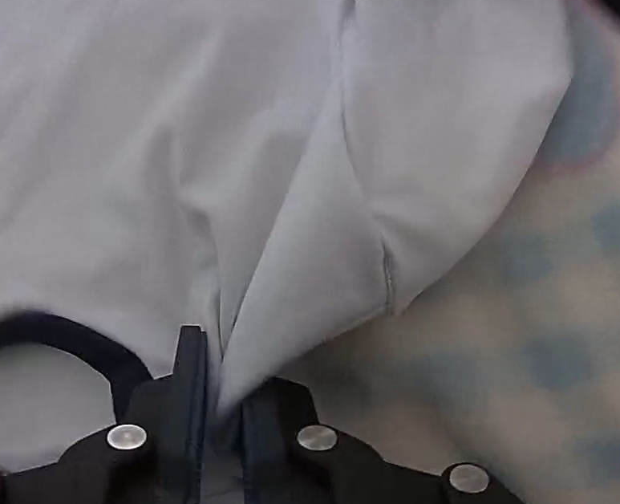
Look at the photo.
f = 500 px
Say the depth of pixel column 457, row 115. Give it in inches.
I'd say 5.3 inches.
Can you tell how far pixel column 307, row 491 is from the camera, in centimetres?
It's about 7.6 centimetres away.
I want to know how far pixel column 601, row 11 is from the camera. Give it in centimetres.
13.7 centimetres from the camera.
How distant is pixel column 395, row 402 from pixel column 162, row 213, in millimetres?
roughly 93 millimetres
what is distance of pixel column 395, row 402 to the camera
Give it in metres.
Its depth is about 0.122 metres.
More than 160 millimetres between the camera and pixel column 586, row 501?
no
